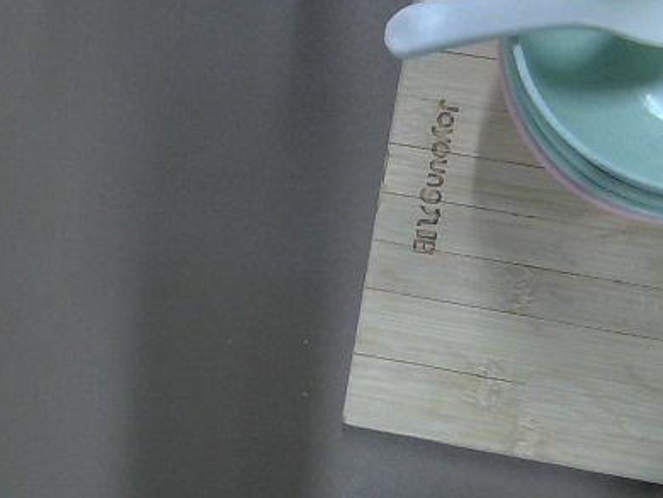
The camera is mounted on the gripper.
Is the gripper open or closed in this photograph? The gripper is not visible
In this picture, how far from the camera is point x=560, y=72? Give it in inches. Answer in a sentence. It's roughly 11.6 in from the lens.
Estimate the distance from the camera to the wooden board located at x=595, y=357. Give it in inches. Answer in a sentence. Its depth is about 13.9 in.
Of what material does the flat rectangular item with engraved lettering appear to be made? Wood, possibly bamboo
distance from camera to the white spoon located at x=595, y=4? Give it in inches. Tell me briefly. About 10.8 in.
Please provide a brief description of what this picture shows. The picture shows stacked bowls and a pale spoon on a light-coloured board that rests on a plain grey surface.
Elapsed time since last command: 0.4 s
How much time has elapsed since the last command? The time elapsed since the last command is 0.4 s.
